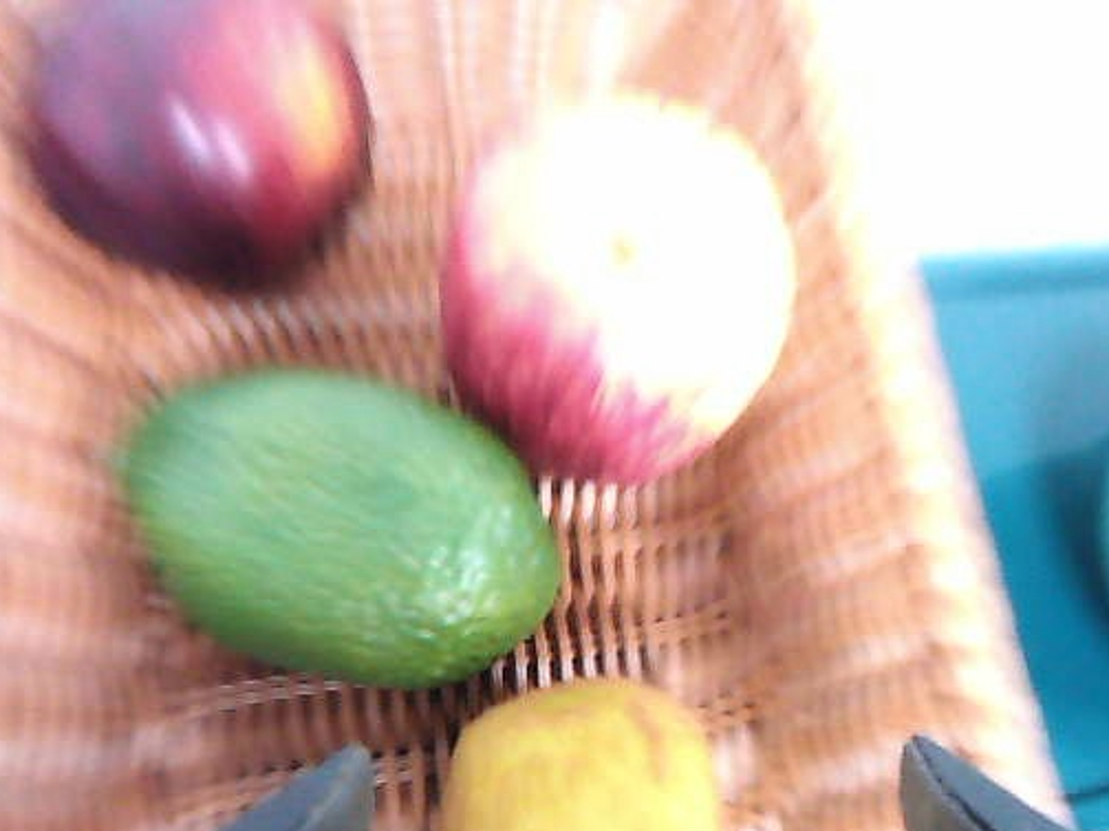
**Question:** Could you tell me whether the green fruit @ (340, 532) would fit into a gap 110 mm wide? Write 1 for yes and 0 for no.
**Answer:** 1

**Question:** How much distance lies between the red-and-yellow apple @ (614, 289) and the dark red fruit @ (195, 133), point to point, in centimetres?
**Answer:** Somewhere around 8.4 cm.

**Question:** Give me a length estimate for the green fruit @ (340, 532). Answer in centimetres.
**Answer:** 8.5 cm or so.

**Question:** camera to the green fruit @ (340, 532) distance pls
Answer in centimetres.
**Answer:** Its depth is about 17.8 cm.

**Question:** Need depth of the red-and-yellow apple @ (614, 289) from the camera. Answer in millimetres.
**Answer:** Its depth is about 183 mm.

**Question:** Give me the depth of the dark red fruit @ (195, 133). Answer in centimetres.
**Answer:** 18.8 cm from the camera.

